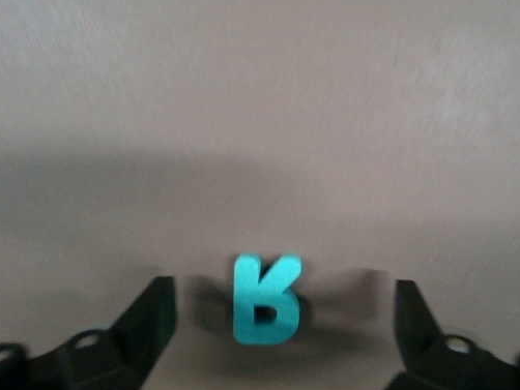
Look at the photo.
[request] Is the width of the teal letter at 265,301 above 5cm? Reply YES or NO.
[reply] NO.
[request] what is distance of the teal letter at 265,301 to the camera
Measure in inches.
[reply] 6.1
